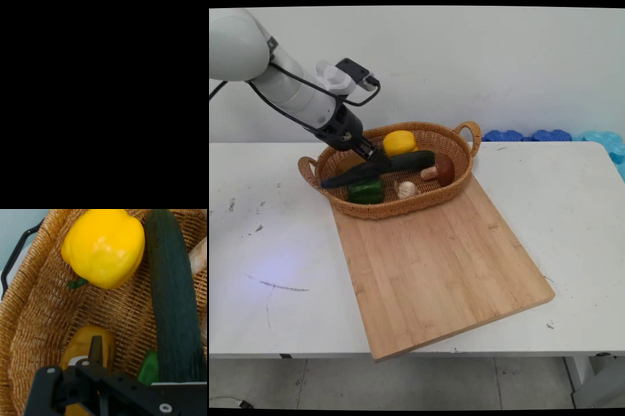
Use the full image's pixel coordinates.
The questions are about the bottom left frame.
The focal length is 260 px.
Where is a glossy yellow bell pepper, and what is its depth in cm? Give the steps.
Pixel: (104, 246)
Edges: (74, 224), (137, 266)
Apparent size = √((137 − 74)² + (266 − 224)²) = 76 px
Real size ≈ 7.6 cm
Distance from the camera = focal length × real size ÷ apparent size = 260 × 7.6 ÷ 76 = 26.0 cm
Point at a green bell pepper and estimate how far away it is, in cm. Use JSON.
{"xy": [150, 367], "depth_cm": 22.5}
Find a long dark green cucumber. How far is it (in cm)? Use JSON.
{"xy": [173, 307], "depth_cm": 21.5}
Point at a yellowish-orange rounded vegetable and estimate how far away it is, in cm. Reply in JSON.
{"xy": [84, 351], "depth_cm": 23.1}
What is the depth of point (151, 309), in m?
0.300
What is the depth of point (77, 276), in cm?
29.8
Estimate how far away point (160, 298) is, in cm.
22.7
